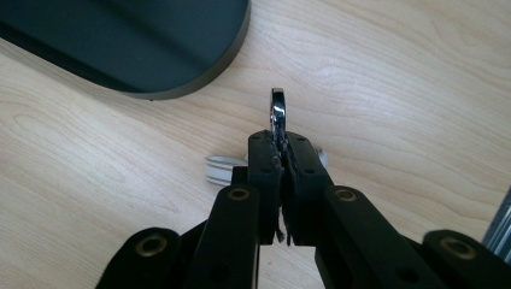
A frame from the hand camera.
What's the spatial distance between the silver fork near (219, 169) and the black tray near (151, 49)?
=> 110 mm
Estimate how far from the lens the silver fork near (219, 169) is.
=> 210 mm
